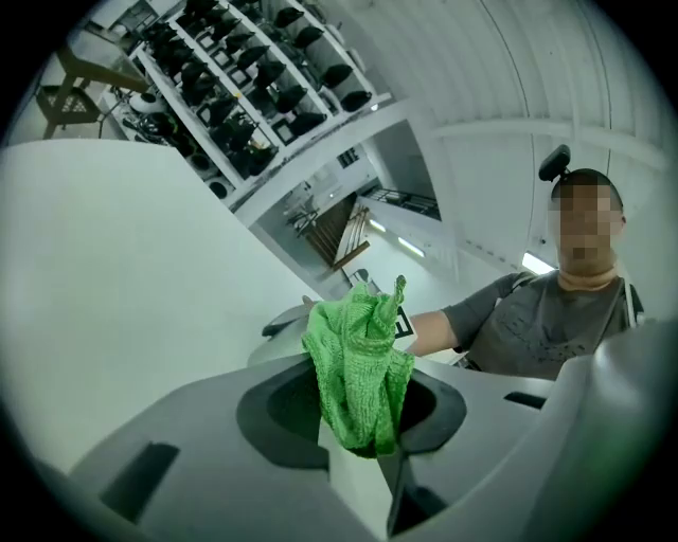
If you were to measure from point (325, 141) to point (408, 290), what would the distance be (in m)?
3.831

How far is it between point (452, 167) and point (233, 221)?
109.45 inches

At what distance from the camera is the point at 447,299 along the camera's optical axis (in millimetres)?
3381

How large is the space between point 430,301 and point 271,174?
3.964 metres

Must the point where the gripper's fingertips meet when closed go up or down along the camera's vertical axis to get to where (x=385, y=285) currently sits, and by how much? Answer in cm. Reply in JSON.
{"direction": "down", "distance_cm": 39.3}

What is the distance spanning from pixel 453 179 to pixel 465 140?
71.3 cm

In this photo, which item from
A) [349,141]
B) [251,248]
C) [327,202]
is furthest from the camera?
[327,202]

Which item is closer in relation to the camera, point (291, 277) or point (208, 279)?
point (208, 279)

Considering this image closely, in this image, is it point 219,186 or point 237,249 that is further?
point 219,186

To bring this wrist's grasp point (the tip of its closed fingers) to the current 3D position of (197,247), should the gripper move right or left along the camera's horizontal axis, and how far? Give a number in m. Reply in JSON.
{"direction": "left", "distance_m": 0.220}

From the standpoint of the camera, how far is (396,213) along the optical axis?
15.648 feet

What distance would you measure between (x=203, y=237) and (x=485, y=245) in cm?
336.0

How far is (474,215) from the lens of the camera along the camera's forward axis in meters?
2.108

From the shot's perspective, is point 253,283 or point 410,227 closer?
point 253,283

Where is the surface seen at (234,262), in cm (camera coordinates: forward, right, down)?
(24.8, -19.3, -1.4)

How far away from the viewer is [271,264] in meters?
0.373

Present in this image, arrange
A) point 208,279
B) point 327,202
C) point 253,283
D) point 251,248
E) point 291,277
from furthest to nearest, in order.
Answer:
point 327,202
point 291,277
point 251,248
point 253,283
point 208,279

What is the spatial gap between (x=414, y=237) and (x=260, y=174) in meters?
4.713

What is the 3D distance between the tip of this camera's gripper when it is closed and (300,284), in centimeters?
37.6

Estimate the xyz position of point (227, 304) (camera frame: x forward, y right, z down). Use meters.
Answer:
(0.185, -0.158, 0.046)

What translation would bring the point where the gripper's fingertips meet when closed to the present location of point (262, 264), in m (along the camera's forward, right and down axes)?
(0.223, -0.192, -0.067)

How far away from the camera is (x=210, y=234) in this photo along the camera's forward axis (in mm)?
223

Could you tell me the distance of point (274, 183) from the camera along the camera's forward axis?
57.41 inches

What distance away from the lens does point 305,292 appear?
0.456 metres

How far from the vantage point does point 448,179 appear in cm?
201.0

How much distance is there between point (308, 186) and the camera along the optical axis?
19.508 feet

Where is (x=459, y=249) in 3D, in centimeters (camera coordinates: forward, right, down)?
(271.3, 219.8, -40.6)
